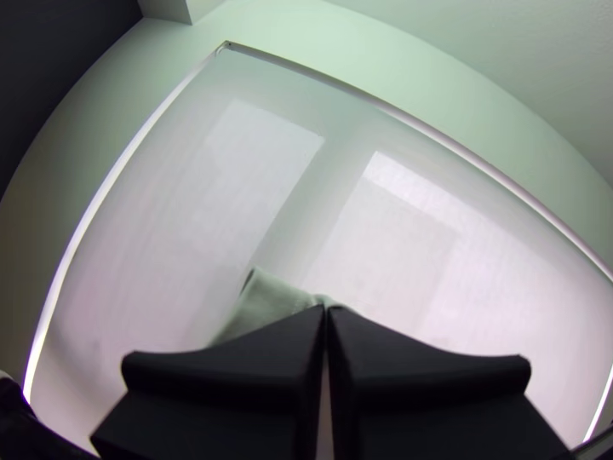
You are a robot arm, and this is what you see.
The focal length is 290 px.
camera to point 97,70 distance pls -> Point 97,70 sits about 0.854 m away.
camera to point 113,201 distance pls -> Point 113,201 sits about 0.705 m away.
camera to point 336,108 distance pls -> Point 336,108 sits about 0.794 m away.
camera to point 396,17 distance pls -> Point 396,17 sits about 0.831 m away.
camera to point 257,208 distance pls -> Point 257,208 sits about 0.703 m away.
